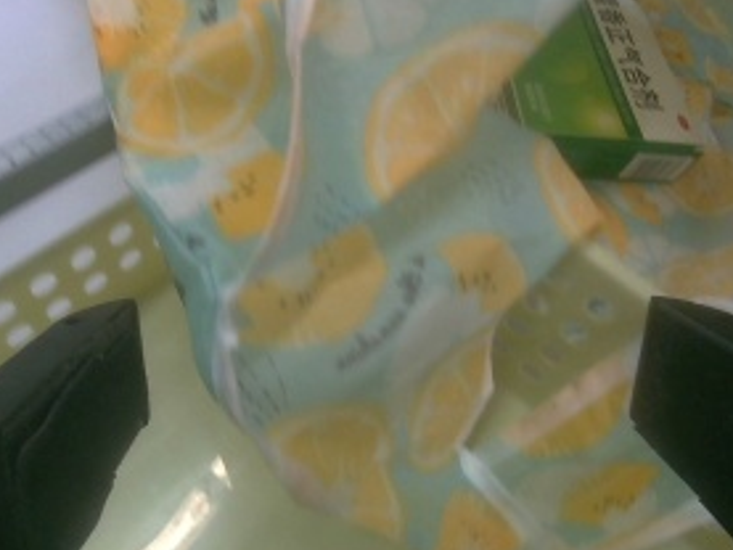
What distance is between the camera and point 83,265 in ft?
0.629

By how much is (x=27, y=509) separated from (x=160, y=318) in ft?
0.562

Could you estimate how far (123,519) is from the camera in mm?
186

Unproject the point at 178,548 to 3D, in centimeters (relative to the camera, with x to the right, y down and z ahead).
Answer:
(-6.3, 9.1, 18.5)

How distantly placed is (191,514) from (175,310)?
0.078 meters

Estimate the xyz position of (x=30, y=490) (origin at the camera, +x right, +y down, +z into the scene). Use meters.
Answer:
(-0.036, 0.023, 0.059)

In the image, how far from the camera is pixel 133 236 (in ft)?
0.664

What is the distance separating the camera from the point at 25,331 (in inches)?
7.35

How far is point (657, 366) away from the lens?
90mm

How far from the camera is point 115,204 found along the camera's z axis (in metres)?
0.188

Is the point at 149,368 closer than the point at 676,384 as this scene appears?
No

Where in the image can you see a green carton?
(607, 83)

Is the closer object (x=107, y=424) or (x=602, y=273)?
(x=107, y=424)

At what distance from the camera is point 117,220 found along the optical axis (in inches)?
7.58

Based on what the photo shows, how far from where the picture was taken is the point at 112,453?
79 millimetres

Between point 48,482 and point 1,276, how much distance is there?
12.9 cm

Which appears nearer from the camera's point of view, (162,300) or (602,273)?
(602,273)

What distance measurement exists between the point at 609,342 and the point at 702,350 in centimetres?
10.4
